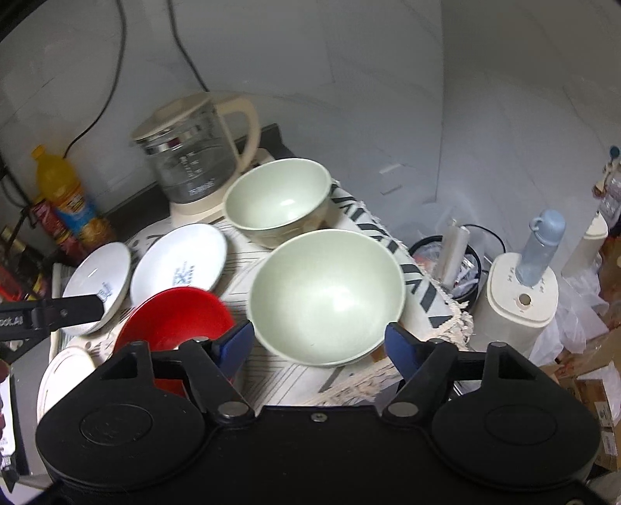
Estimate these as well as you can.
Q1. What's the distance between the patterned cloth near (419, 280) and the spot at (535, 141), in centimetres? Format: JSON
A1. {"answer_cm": 57.6}

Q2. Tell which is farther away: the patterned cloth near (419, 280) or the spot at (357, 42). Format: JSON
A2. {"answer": "spot at (357, 42)"}

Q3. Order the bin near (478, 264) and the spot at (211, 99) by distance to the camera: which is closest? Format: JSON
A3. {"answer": "spot at (211, 99)"}

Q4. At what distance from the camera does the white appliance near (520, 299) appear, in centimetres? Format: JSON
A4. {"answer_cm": 52.8}

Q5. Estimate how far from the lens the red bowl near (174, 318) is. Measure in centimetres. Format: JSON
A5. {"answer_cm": 31.0}

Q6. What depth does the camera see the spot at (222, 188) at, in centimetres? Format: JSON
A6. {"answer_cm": 45.4}

